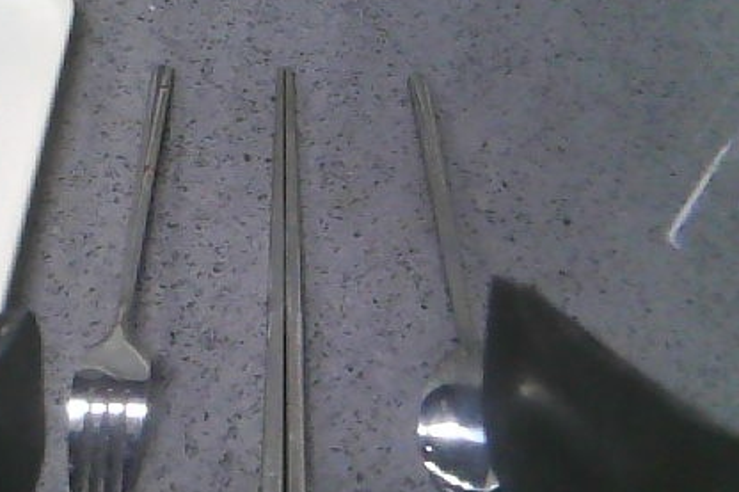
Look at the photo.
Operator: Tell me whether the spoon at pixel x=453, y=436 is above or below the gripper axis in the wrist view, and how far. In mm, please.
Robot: down: 119
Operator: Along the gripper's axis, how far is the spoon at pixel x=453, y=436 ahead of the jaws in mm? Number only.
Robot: 131
